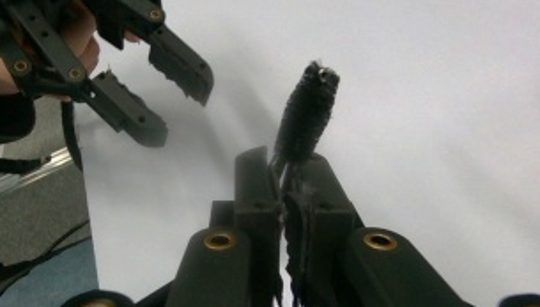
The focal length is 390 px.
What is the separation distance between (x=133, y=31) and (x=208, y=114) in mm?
117

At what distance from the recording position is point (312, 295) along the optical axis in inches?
3.20

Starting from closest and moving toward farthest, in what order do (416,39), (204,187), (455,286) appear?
(455,286), (204,187), (416,39)

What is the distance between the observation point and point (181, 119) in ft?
1.046

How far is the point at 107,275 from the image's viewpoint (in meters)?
0.238

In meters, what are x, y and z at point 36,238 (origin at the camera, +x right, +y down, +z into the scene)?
(-0.708, 0.257, 1.100)

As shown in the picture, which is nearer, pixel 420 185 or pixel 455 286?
pixel 455 286

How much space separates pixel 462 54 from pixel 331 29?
109 mm

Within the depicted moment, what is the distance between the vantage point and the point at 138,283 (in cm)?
23.0

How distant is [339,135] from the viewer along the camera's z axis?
26.9cm

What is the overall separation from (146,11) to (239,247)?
0.537ft

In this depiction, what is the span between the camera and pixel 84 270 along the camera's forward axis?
335mm

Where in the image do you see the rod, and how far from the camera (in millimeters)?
(307, 110), 88 millimeters

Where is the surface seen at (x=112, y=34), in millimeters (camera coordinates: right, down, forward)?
(-97, -73, 231)

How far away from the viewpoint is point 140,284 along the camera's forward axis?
22.9cm

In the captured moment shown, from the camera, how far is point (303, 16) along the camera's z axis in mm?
373

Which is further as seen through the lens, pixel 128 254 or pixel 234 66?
pixel 234 66

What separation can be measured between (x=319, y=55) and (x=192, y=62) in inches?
6.45
